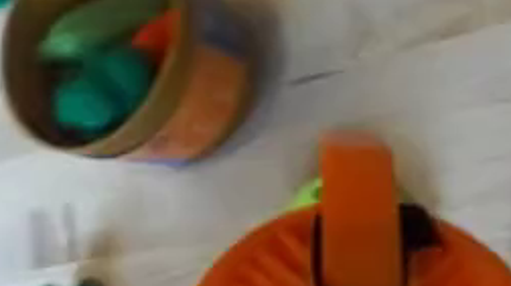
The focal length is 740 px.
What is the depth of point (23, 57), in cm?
45.7
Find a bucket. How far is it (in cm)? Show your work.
Position in the image: (183, 122)
Edge pixels: (5, 35), (249, 55)
Span in the image = sqrt((249 - 5)^2 + (55 - 35)^2) = 245 px
True span: about 14.9 cm
Depth = focal length * true span / span in the image = 740 * 14.9 / 245 = 45.0 cm
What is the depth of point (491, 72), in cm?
42.7
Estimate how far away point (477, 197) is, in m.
0.42
